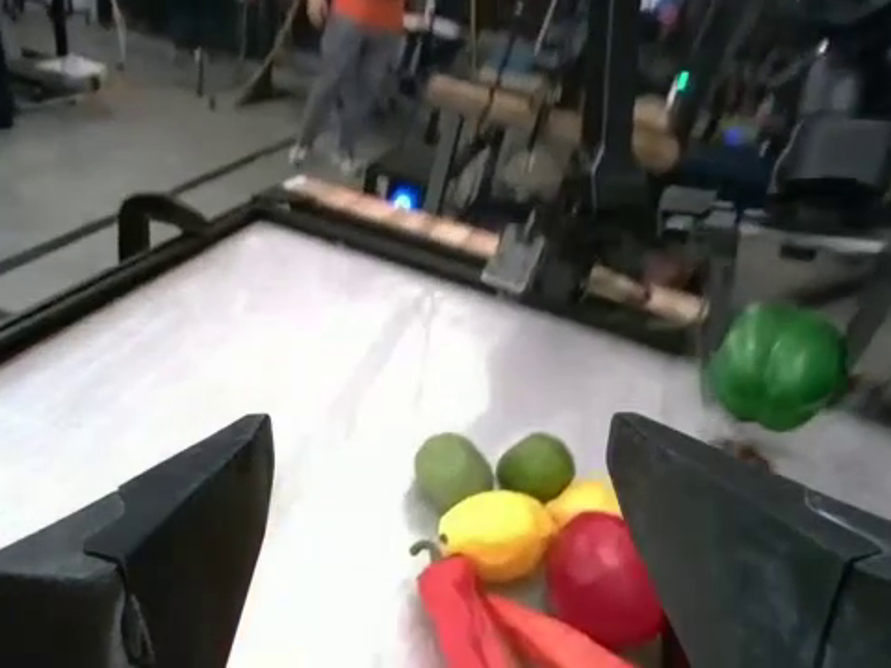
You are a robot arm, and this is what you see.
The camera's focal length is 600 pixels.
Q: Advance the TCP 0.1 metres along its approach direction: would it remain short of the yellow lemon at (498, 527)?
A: yes
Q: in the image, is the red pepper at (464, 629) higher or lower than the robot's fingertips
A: The red pepper at (464, 629) is lower in the image.
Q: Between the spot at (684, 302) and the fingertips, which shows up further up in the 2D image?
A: In the 2D image, the spot at (684, 302) appears further up.
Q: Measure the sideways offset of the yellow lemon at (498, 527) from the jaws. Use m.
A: The left/right gap between the gripper fingers and the yellow lemon at (498, 527) measures 0.051 metres to the right.
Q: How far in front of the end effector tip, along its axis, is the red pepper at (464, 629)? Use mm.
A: In the gripper's forward direction, the gap from the tips to the red pepper at (464, 629) measures 127 millimetres.
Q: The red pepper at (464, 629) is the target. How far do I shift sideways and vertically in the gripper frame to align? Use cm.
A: Aligning the claw with the red pepper at (464, 629) in the gripper frame takes 2.7 centimetres to the right and 17.5 centimetres down.
